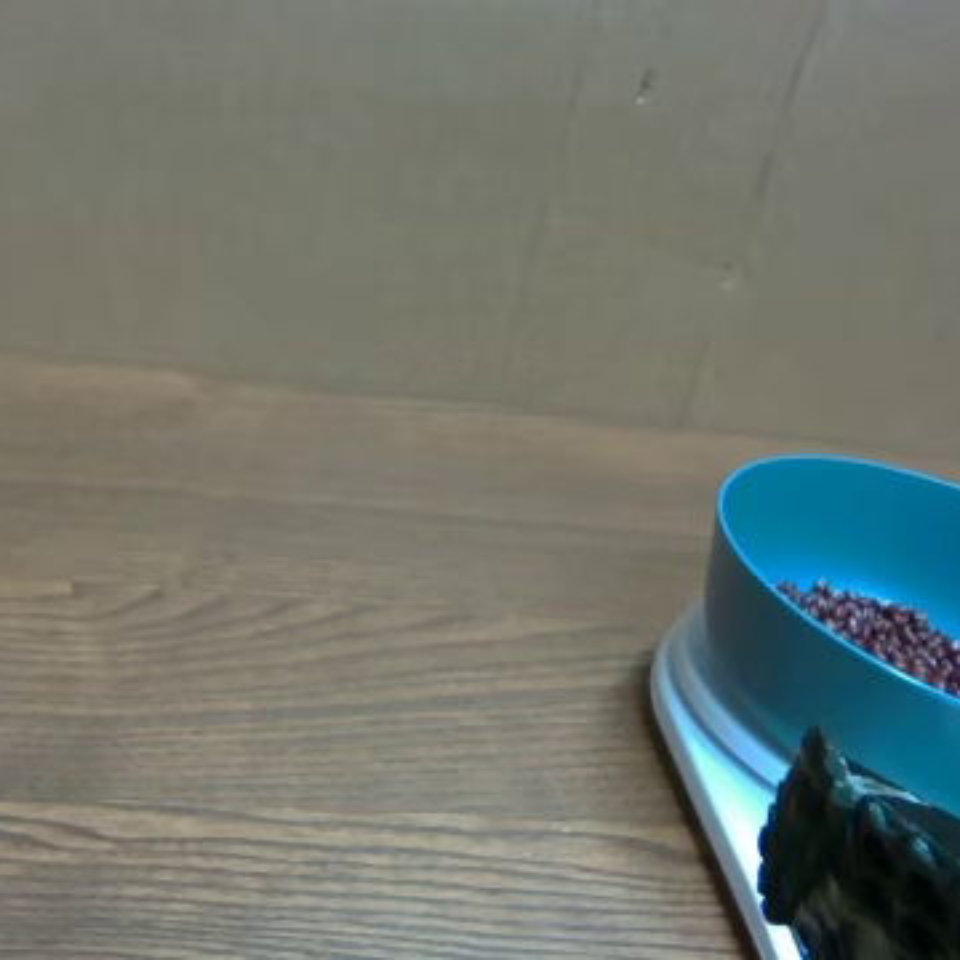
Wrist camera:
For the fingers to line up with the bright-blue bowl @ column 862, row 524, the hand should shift 8.6 in to the right.
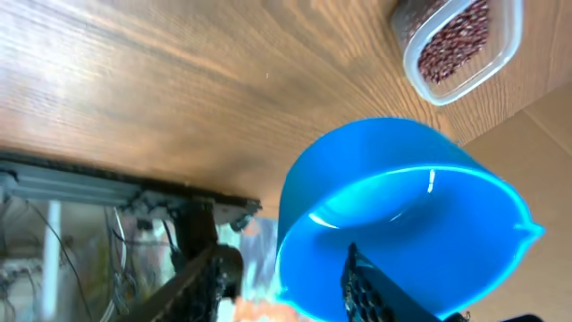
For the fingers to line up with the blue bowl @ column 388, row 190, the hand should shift 1.9 in to the right.
